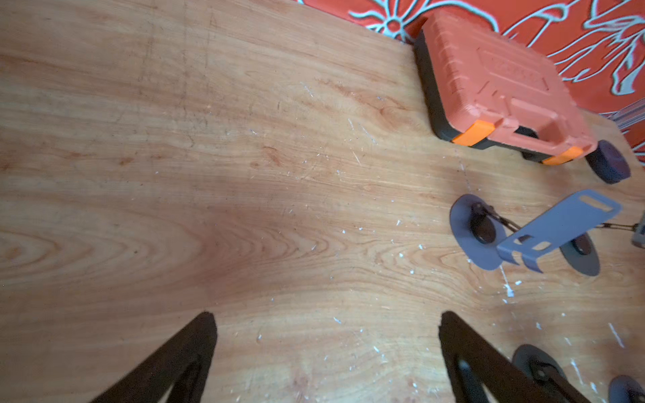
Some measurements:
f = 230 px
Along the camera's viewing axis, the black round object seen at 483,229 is 268 mm out.
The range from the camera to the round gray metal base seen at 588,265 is 315 mm.
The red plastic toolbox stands 59 mm high.
